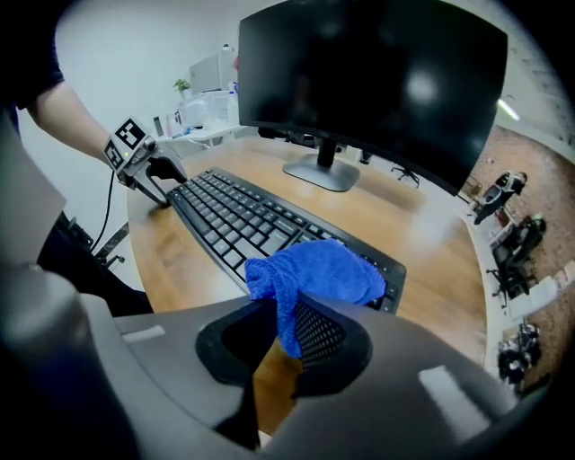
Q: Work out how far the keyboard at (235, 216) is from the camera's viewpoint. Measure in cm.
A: 19.8cm
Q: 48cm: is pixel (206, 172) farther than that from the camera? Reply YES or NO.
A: NO
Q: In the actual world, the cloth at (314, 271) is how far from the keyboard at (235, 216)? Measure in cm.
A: 14.3cm
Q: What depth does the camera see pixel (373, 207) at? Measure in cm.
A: 26.2cm
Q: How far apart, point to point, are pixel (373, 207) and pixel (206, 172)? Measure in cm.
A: 39.8cm
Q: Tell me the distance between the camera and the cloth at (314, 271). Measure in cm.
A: 11.5cm
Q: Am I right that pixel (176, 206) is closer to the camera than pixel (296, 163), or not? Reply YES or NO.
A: YES
